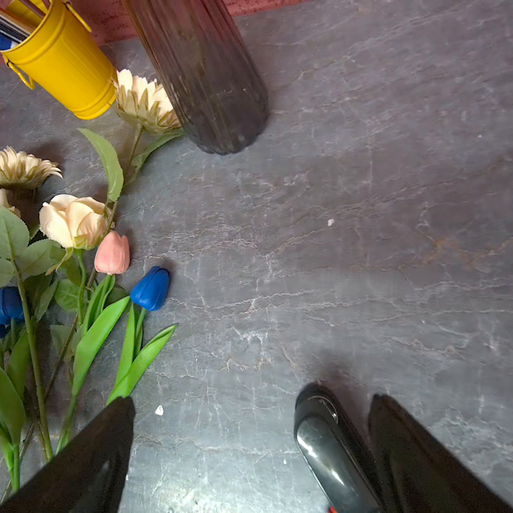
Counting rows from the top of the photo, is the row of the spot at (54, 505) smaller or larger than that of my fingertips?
The row number is larger for the spot at (54, 505).
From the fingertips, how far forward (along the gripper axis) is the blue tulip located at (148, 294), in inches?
7.0 inches forward.
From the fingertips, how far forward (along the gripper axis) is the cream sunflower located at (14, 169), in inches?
12.5 inches forward.
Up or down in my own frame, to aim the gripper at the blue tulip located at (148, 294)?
It's down in the gripper's frame.
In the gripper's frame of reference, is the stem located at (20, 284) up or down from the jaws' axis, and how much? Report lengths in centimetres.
The up/down offset of the stem located at (20, 284) from the tool axis, in the gripper frame, is 9.8 centimetres down.
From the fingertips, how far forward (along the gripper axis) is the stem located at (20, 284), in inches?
8.9 inches forward.
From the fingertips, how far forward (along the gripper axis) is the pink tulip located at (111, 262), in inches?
8.5 inches forward.
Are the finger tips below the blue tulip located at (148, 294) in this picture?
Yes.
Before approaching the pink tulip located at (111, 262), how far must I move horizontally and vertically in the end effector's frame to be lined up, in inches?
Shift 6.0 inches to the left and 2.6 inches down.
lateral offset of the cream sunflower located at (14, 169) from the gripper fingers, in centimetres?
31.0 centimetres to the left, more or less.
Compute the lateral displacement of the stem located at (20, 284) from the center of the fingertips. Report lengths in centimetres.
Probably 27.3 centimetres to the left.
